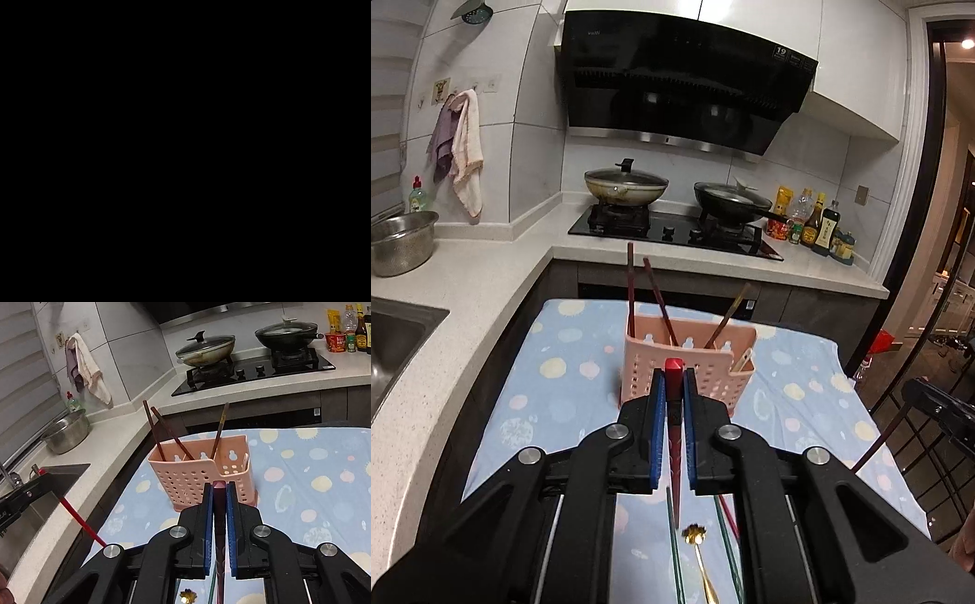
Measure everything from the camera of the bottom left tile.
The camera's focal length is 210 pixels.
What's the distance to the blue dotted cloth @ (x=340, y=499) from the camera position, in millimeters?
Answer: 328
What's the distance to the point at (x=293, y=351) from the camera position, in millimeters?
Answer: 855
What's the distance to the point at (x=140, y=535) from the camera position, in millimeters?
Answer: 447
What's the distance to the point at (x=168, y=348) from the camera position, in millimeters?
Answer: 1328
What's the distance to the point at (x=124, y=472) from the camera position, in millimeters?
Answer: 684
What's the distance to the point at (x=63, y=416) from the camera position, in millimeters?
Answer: 1046
